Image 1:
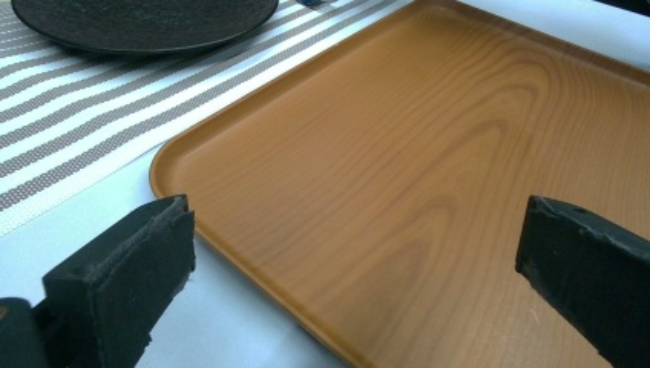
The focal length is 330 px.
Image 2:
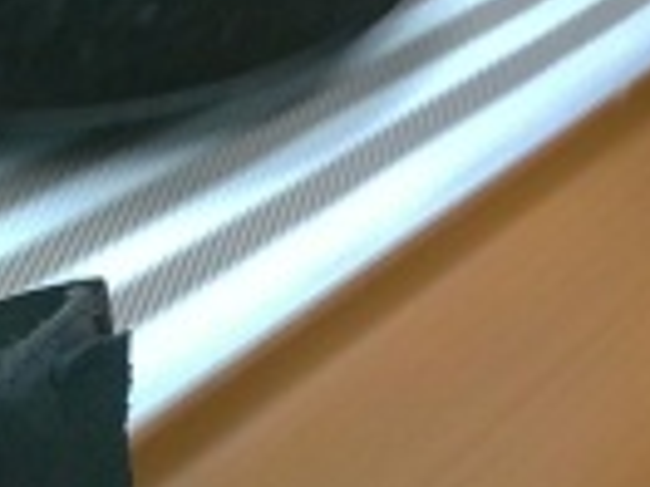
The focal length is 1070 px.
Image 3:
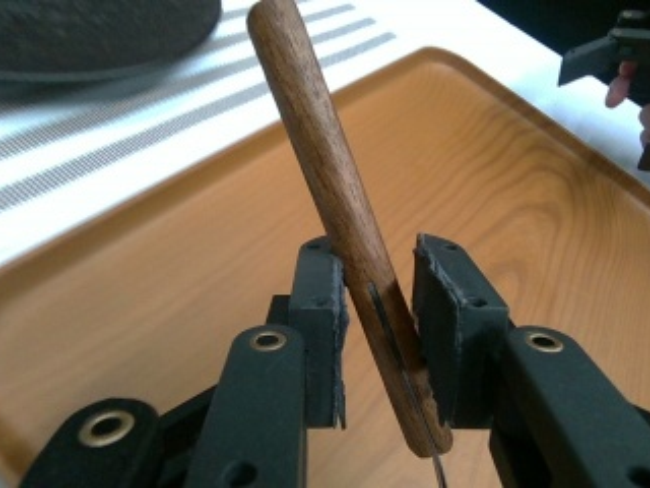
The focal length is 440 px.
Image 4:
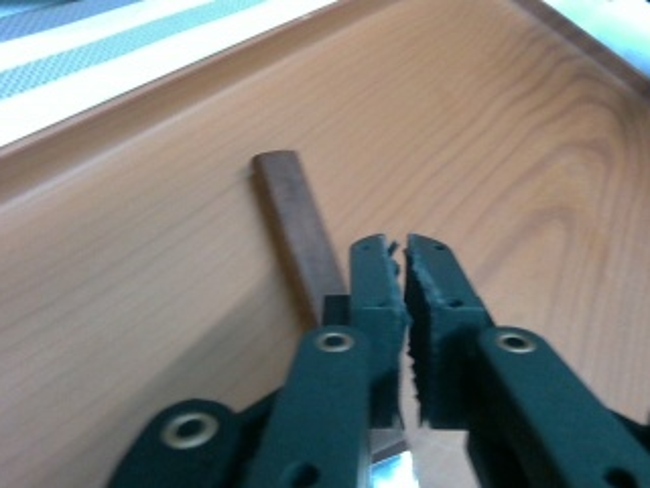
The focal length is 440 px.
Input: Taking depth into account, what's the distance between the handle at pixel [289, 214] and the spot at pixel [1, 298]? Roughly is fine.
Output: 3 in.
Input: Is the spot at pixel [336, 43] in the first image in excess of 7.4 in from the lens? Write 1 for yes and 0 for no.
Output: 1
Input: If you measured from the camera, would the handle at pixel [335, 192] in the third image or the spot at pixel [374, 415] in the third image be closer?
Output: The handle at pixel [335, 192] in the third image.
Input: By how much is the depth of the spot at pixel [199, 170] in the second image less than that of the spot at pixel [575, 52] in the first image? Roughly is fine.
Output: 3 in.
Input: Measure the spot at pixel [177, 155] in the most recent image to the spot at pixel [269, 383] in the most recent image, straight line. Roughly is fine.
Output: 3 in.
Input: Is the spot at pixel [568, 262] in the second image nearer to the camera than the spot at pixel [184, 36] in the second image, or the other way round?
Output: The spot at pixel [568, 262] in the second image.
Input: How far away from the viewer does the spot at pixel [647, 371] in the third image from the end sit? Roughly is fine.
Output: 8 in.
